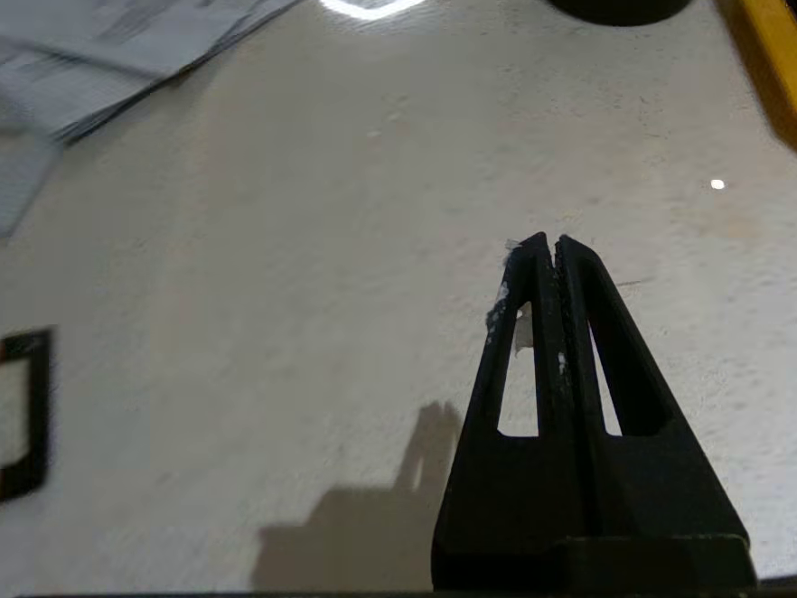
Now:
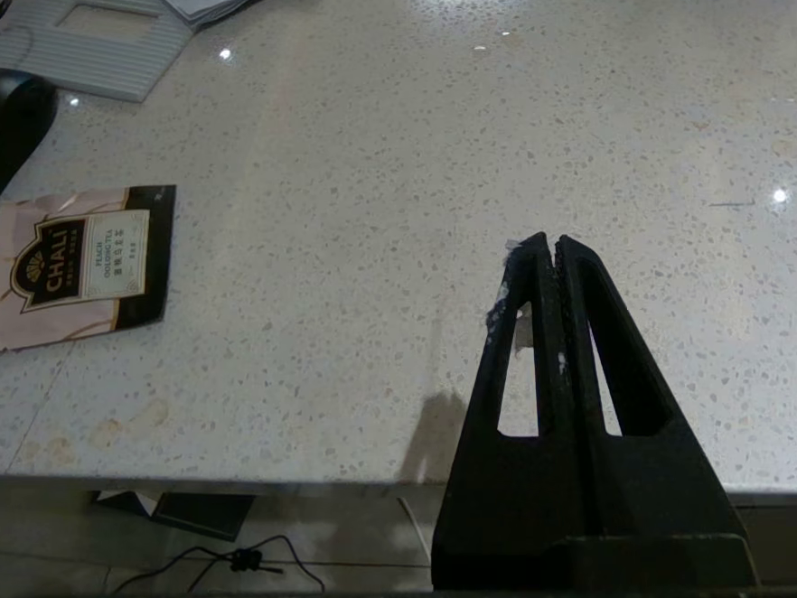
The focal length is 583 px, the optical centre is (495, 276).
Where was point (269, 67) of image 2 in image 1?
[147, 180]
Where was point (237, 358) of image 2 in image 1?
[133, 519]
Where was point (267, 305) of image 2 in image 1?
[161, 454]
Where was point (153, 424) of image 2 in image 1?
out of view
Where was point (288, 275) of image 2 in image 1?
[182, 417]
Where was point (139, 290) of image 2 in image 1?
[21, 452]
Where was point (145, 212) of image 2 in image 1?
[21, 364]
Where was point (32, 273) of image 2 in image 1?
out of view
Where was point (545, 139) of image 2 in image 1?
[439, 233]
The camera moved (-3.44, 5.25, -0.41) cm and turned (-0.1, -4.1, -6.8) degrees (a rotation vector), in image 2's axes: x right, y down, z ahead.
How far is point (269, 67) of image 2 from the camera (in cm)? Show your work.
Match in image 1: (147, 180)
Lens distortion: small
With the camera's turn undone = (147, 180) rotated by (0.1, 4.1, 6.8) degrees = (214, 146)
Shift in y = 146 - 67 = 79 px
Pixels from centre = 146 - 276 = -130 px
Depth = (focal length * move down - pixels from centre * move ahead) / shift = (583 * 5.25 - (-130) * (-0.41)) / 79 = (3060.75 - 53.3) / 79 = 3007.45 / 79 = 38.1 cm
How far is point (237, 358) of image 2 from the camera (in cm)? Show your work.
Match in image 1: (133, 519)
Lens distortion: small
With the camera's turn undone = (133, 519) rotated by (0.1, 4.1, 6.8) degrees = (164, 467)
Shift in y = 467 - 358 = 109 px
Pixels from centre = 467 - 276 = 191 px
Depth = (focal length * move down - pixels from centre * move ahead) / shift = (583 * 5.25 - 191 * (-0.41)) / 109 = (3060.75 - (-78.31)) / 109 = 3139.06 / 109 = 28.8 cm
